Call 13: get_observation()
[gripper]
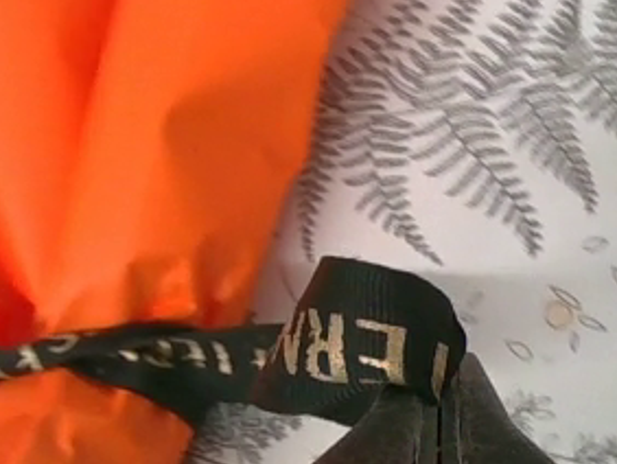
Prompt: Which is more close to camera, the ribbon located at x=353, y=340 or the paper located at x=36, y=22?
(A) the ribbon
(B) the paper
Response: A

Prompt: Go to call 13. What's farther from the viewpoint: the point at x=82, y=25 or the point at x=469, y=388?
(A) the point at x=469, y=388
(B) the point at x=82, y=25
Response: B

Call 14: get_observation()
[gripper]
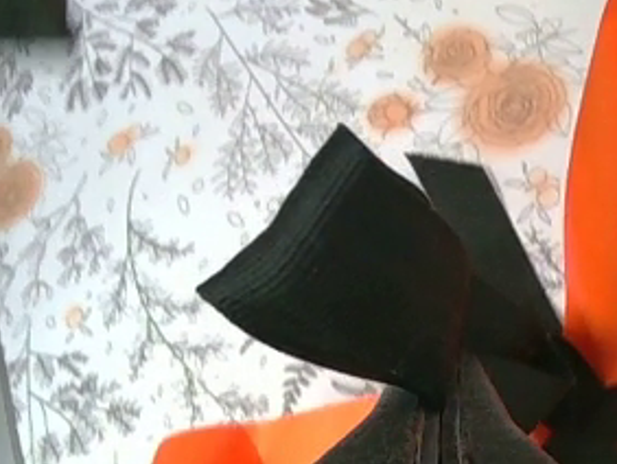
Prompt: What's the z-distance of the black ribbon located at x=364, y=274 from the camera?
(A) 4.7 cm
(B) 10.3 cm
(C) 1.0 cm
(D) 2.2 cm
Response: B

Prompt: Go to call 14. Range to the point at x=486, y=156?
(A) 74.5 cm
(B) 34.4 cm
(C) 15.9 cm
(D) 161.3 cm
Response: B

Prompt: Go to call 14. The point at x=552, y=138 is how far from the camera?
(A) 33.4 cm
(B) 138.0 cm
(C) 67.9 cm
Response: A

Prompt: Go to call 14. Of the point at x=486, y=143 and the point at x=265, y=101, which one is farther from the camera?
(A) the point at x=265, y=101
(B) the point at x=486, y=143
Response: A

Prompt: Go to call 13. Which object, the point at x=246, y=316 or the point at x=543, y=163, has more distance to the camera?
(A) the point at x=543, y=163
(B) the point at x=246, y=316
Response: B

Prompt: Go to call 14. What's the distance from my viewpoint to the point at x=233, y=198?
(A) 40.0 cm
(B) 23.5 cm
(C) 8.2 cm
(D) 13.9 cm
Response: A

